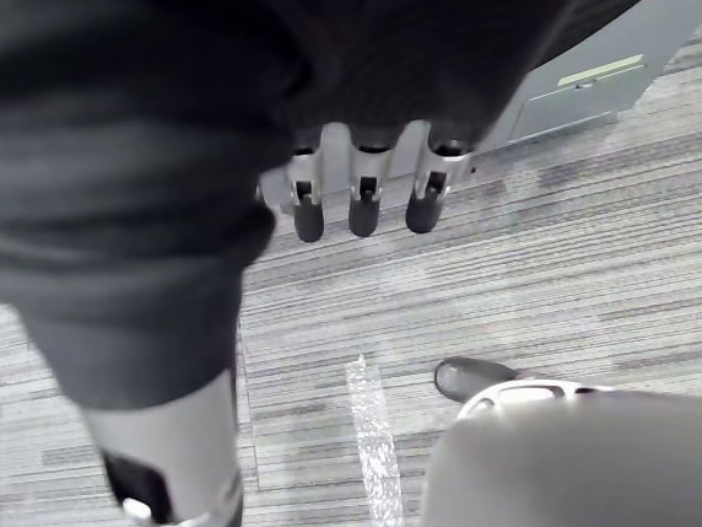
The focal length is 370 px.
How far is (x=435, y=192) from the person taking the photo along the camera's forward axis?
17.3 cm

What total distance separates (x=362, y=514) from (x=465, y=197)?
1.742 feet

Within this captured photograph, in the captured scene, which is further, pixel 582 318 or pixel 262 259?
pixel 262 259

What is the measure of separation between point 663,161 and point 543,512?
61.3 centimetres

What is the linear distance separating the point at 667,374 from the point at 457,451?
52.2 cm

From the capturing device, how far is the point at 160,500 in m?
0.059

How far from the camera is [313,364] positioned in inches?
24.65

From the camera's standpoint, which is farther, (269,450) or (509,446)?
(269,450)

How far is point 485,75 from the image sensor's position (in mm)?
69

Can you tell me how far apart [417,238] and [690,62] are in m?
0.502

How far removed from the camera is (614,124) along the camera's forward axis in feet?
1.968

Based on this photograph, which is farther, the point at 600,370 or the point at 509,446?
the point at 600,370

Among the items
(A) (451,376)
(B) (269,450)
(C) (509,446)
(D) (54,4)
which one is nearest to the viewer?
(D) (54,4)

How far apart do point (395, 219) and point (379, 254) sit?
0.224 feet

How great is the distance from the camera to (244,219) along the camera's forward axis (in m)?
0.057

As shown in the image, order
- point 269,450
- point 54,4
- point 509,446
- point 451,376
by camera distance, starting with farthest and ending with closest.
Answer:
point 269,450 → point 451,376 → point 509,446 → point 54,4

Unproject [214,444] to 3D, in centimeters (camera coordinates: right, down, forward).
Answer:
(-2.4, 3.2, 6.4)

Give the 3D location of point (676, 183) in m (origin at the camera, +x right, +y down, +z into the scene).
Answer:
(0.481, -0.118, 0.563)

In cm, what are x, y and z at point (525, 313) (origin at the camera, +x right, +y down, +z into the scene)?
(26.6, 7.7, 57.2)

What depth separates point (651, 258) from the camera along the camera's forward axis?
1.812 ft

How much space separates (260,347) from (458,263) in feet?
1.212

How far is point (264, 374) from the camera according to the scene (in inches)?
25.30

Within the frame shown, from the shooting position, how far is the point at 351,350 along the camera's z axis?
0.614 metres
